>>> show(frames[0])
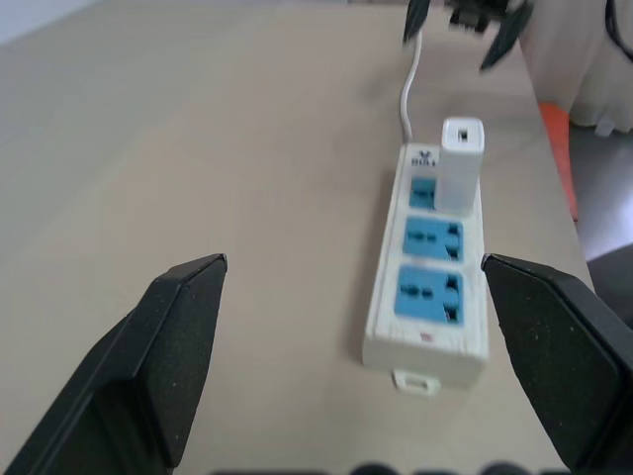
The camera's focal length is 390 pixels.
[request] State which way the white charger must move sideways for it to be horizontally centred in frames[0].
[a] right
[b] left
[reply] b
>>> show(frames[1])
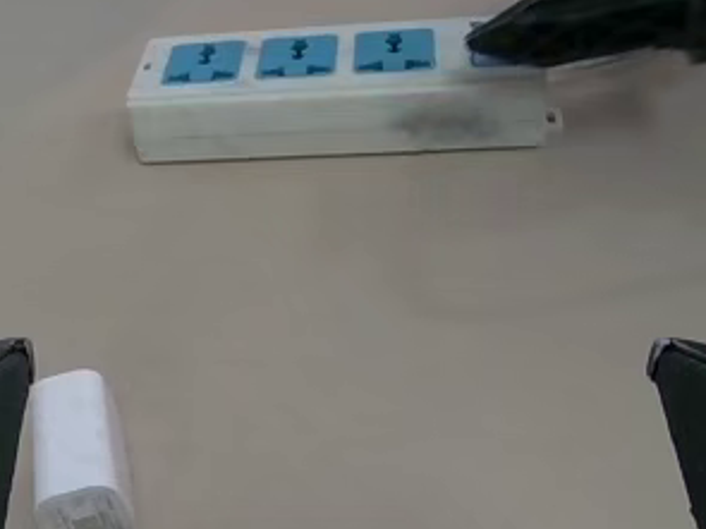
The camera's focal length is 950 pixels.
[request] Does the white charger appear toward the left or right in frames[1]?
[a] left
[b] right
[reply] a
